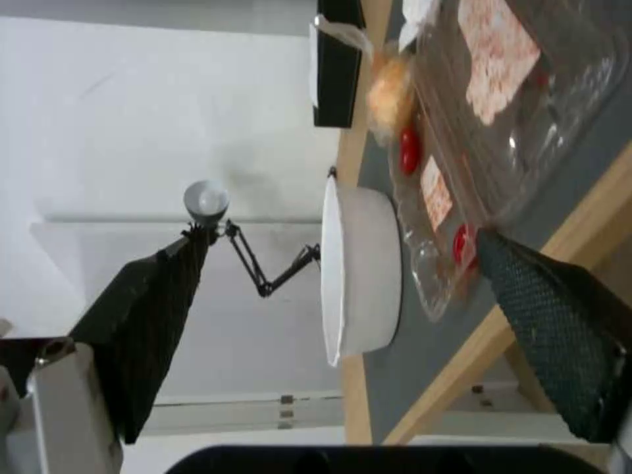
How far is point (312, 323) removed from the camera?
1.44m

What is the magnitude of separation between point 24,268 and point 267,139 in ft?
3.73

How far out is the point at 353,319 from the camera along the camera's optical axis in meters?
0.43

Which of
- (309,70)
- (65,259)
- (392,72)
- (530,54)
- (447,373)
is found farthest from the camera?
(65,259)

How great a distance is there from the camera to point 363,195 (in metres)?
0.49

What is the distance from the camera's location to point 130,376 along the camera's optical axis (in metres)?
0.08

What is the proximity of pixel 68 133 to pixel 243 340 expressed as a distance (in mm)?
839

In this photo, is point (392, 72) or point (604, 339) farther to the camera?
point (392, 72)

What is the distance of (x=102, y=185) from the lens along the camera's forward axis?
3.621 feet

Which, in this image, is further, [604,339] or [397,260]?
[397,260]

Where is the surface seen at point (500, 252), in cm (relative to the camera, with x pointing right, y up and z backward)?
(6.1, -0.4, -10.7)

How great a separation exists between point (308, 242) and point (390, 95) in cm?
94.4

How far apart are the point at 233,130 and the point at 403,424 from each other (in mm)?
820

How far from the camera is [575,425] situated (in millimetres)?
78

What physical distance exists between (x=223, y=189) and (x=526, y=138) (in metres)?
0.91

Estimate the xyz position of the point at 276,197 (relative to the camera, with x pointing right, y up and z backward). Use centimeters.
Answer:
(-15.6, 11.2, -121.8)

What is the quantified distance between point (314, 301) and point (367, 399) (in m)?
0.78

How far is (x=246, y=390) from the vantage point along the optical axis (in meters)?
1.39

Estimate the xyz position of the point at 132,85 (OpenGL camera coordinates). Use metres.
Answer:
(-0.517, 0.317, -0.895)

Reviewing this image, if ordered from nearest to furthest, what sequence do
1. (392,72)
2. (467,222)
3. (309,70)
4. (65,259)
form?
1. (467,222)
2. (392,72)
3. (309,70)
4. (65,259)

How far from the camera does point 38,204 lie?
113.1cm

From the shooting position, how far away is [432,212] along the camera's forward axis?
0.34 metres
